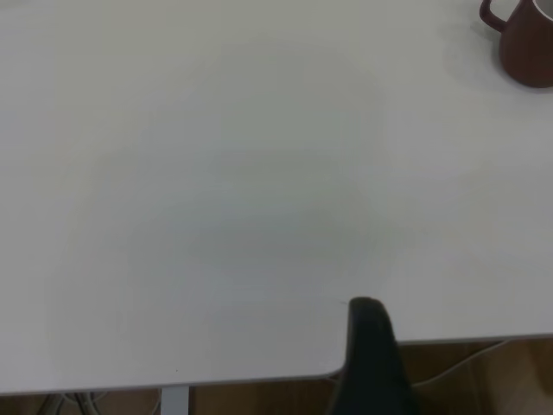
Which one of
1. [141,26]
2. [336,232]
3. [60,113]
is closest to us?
[336,232]

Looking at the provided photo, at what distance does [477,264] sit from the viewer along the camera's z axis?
493 mm

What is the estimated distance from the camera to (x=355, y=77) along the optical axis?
58.2 cm

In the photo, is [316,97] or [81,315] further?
[316,97]

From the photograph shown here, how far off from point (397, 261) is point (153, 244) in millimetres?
230

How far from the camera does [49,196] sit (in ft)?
1.717

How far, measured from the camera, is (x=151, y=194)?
0.523 meters

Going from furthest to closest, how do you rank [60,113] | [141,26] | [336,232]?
[141,26] > [60,113] > [336,232]

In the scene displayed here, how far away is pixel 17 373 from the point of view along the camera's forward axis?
1.493ft

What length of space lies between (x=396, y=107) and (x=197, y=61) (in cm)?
22.4

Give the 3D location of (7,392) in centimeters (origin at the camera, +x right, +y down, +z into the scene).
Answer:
(-23.1, 15.0, 44.9)

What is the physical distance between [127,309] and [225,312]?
8.7 cm

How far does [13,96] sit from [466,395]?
1.122m

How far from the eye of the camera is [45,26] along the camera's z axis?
2.011ft

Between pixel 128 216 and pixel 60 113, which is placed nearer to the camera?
pixel 128 216

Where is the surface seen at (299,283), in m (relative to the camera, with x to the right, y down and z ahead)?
(0.016, 0.064, 0.487)

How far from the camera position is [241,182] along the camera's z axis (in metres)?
0.529

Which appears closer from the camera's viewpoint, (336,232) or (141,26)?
(336,232)

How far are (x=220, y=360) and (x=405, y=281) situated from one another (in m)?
0.181

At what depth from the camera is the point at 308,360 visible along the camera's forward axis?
459mm

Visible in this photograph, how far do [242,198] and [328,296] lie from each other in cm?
12.9

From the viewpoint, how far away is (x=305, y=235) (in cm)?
50.6

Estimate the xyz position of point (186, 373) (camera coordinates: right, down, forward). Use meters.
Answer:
(-0.082, 0.137, 0.454)
